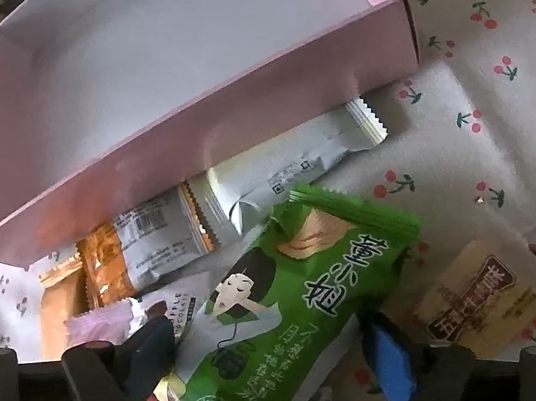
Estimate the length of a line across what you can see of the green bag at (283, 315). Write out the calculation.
Real size ≈ 4.7 cm
Endpoints: (227, 274), (340, 358)
Apparent size = sqrt((340 - 227)^2 + (358 - 274)^2) = 141 px
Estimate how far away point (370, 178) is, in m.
0.191
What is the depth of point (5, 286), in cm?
26.9
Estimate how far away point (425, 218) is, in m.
0.177
